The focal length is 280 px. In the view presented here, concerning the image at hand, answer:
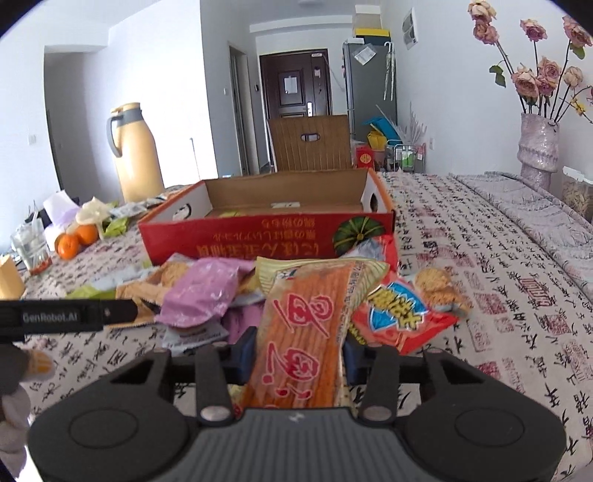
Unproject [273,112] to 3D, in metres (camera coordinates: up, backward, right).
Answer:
(2.756, -4.340, -0.424)

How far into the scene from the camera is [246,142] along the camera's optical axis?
148.73 inches

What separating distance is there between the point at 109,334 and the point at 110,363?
0.156 ft

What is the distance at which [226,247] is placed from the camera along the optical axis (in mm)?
328

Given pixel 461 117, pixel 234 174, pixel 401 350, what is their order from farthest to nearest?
pixel 234 174 → pixel 461 117 → pixel 401 350

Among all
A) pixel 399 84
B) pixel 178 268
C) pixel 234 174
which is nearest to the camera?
pixel 178 268

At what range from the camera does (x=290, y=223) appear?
0.30 m

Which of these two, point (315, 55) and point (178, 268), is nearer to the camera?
point (178, 268)

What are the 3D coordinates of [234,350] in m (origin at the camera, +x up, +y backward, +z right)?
(-0.032, -0.101, -0.024)

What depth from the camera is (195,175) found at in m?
2.84

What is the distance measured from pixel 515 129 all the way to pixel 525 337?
98.9 cm

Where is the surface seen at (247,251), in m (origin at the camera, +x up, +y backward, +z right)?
(0.020, -0.327, -0.061)

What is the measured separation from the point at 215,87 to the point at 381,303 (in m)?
3.27

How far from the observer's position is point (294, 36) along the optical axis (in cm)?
347.2

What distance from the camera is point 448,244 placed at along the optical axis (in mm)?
354

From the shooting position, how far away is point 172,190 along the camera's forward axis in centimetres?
77.9

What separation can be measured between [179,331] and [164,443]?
0.653 ft

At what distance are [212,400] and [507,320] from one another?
0.909 ft

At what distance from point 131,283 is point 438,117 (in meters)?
1.95

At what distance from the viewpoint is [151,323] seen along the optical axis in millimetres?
257

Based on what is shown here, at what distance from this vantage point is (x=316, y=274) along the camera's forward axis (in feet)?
0.48

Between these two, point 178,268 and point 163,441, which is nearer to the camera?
point 163,441
